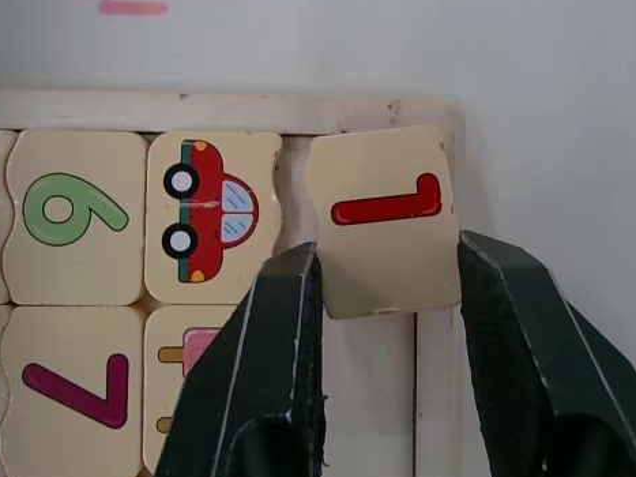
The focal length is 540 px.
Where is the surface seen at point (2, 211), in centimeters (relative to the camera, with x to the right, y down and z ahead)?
(-6.4, -0.5, 10.8)

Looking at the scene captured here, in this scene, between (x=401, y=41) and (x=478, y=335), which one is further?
(x=401, y=41)

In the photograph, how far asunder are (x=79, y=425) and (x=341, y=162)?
74 millimetres

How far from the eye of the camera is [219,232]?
10.8 centimetres

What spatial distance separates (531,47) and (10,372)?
5.05 inches

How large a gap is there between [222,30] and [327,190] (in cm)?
4.3

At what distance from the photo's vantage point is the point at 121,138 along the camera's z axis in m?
0.109

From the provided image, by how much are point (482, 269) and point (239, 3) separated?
75 mm

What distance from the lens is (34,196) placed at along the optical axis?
0.355 ft

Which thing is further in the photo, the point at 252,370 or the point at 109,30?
the point at 109,30

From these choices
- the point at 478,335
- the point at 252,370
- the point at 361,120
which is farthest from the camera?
the point at 361,120

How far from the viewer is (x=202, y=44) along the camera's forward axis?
0.368 ft

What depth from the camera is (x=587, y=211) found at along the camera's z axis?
0.112 metres

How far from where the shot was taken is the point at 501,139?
0.112 meters

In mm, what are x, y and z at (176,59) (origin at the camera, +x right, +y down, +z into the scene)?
(-30, -38, 112)

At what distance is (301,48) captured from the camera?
0.368 ft

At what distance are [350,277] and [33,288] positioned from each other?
64 millimetres

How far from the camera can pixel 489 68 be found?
112 mm

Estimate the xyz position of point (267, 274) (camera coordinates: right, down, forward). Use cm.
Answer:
(-0.8, 0.6, 8.5)

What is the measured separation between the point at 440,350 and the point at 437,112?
50 mm

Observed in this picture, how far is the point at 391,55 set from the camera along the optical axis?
0.112 meters

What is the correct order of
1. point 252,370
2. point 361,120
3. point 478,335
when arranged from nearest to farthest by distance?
point 252,370, point 478,335, point 361,120

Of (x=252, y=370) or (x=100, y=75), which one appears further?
(x=100, y=75)
